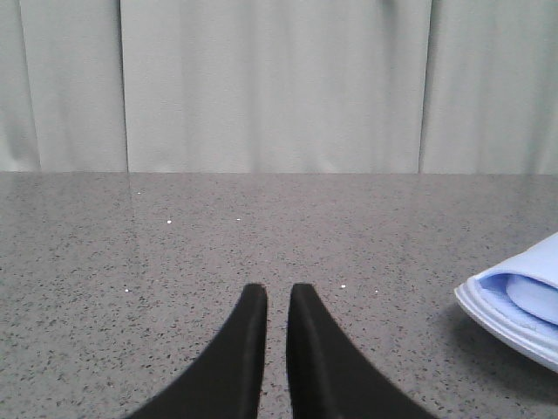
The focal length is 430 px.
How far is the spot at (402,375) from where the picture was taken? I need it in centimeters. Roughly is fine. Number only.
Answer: 25
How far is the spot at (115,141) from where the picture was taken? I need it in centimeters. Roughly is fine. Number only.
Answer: 61
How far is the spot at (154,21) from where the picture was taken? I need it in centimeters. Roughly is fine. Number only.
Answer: 56
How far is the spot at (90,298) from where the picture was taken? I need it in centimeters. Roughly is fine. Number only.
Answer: 32
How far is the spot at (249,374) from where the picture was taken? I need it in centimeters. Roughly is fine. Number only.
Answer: 7
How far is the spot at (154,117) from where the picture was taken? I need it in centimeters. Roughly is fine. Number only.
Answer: 60
